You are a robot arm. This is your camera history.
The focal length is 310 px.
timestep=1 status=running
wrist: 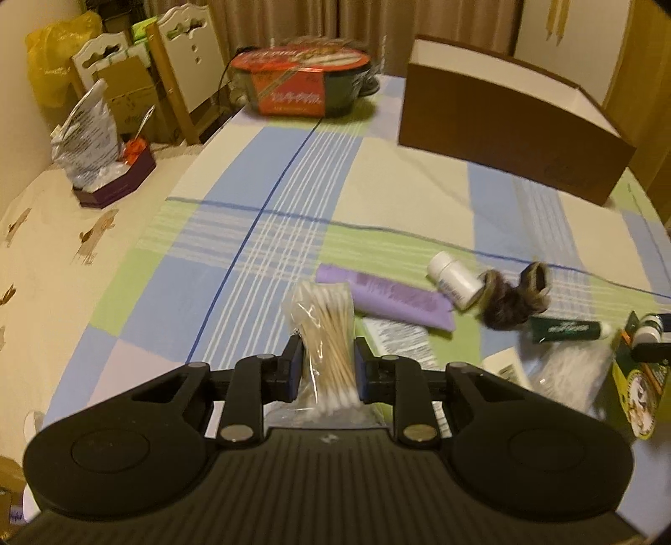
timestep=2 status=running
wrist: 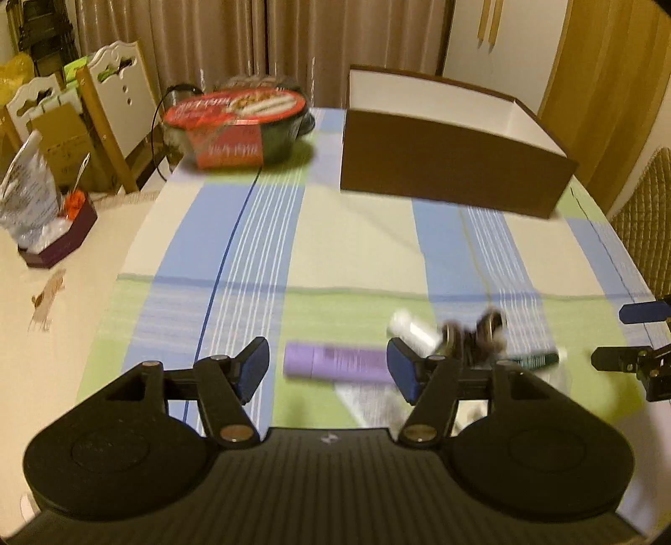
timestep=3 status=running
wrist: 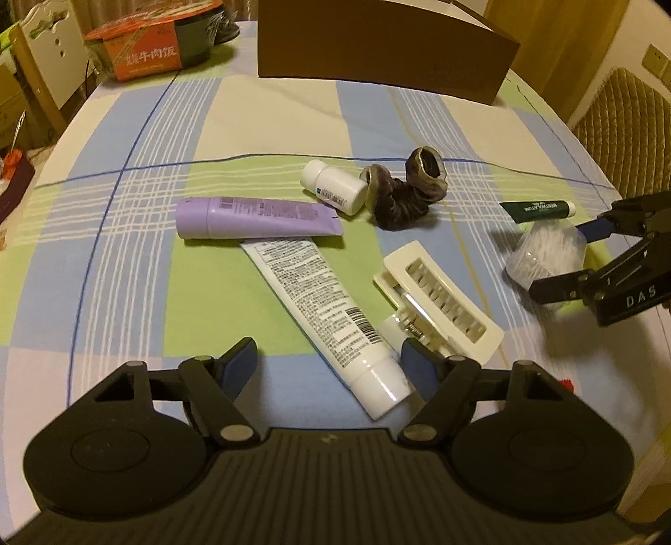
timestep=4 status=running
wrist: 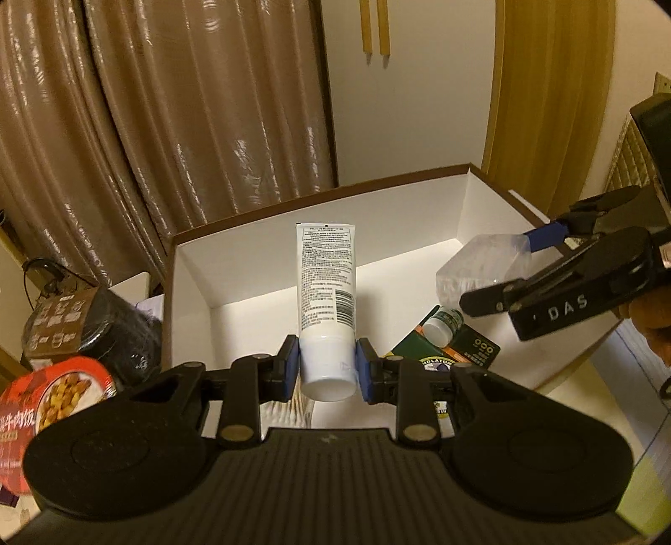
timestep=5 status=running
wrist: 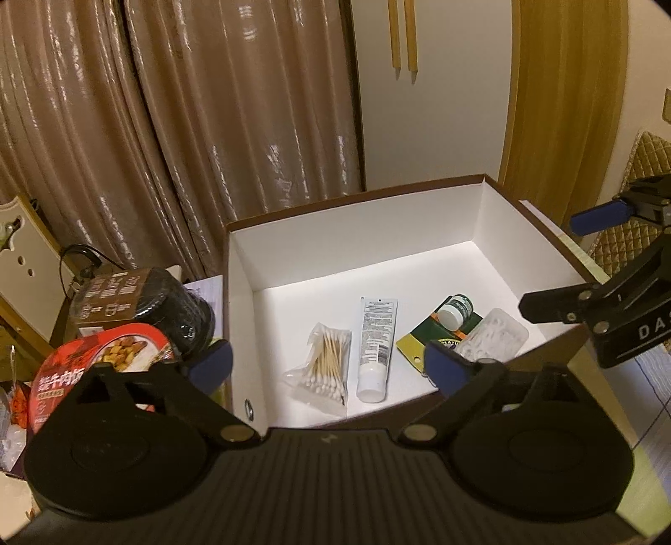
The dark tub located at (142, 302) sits 29.9 cm from the camera.
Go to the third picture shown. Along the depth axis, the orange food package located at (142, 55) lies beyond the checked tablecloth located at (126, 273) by 9.9 cm.
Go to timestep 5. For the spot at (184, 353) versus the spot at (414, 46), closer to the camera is the spot at (184, 353).
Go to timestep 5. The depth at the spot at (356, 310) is 38.1 cm.
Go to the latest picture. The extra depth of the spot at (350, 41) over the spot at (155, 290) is 63.5 cm.
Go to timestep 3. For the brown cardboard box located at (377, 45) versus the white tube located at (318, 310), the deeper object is the brown cardboard box.
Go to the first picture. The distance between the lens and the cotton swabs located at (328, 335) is 14.5 cm.
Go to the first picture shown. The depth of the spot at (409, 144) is 38.2 cm.
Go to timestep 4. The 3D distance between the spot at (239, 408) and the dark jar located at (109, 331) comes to 25.5 cm.
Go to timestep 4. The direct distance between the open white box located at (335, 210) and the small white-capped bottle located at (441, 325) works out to 15.5 cm.
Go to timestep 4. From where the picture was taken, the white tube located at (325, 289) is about 16.8 cm away.
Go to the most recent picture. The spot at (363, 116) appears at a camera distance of 113.0 cm.
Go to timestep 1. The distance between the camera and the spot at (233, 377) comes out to 8.7 cm.
